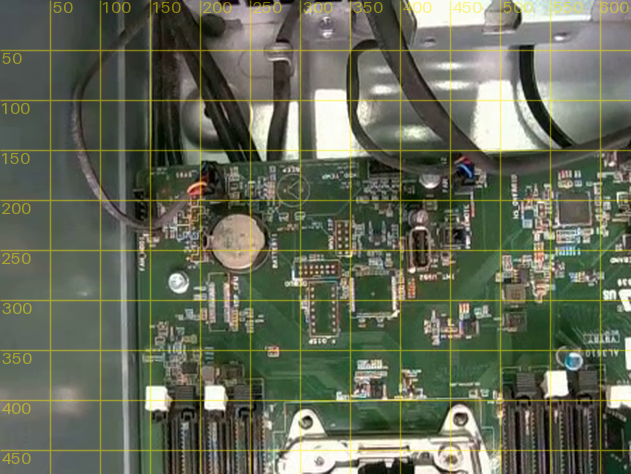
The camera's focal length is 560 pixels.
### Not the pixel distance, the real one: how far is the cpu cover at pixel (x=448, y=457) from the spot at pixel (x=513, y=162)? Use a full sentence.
In the real scene, the cpu cover at pixel (x=448, y=457) and the spot at pixel (x=513, y=162) are separated by 10.5 cm, point to point.

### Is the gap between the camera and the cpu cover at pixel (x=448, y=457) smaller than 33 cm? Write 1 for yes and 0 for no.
1

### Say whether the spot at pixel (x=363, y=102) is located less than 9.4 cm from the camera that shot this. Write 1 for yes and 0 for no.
0

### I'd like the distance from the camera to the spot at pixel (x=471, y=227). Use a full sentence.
Measured from the camera, the spot at pixel (x=471, y=227) is 20.3 cm away.

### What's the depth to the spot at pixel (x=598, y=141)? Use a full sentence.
The spot at pixel (x=598, y=141) has a depth from the camera of 19.4 cm.

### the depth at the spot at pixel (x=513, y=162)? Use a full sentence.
The camera is separated from the spot at pixel (x=513, y=162) by 19.2 cm.

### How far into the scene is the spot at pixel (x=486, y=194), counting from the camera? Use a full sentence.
The spot at pixel (x=486, y=194) has a depth from the camera of 20.4 cm.

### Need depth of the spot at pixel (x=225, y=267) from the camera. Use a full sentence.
The distance from the camera to the spot at pixel (x=225, y=267) is 20.4 cm.

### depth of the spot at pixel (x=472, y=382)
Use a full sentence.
The camera sees the spot at pixel (x=472, y=382) at a depth of 19.7 cm.

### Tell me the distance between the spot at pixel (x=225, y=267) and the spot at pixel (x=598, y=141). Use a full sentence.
The real-world distance between the spot at pixel (x=225, y=267) and the spot at pixel (x=598, y=141) is approximately 13.9 cm.

